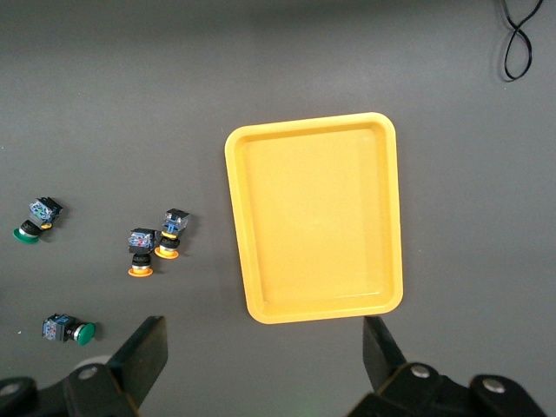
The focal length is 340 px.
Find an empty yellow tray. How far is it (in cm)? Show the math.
Location: (314, 216)
Edge pixels: (307, 119), (327, 318)
Span in the image = √((327 − 307)² + (318 − 119)²) = 200 px
Actual span ≈ 33.6 cm
Distance from the camera = focal length × actual span ÷ span in the image = 340 × 33.6 ÷ 200 = 57.1 cm
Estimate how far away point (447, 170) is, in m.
0.551
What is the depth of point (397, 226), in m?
0.548
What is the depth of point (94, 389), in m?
0.096
